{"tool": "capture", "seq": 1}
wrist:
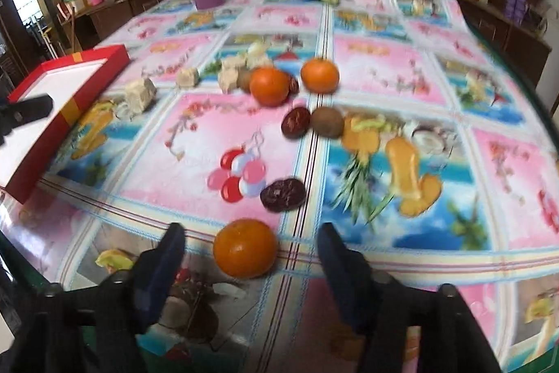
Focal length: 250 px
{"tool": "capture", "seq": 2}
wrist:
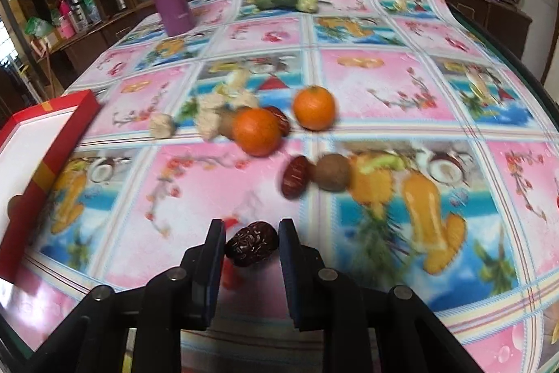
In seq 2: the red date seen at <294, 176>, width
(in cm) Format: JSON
{"answer_cm": 1.8}

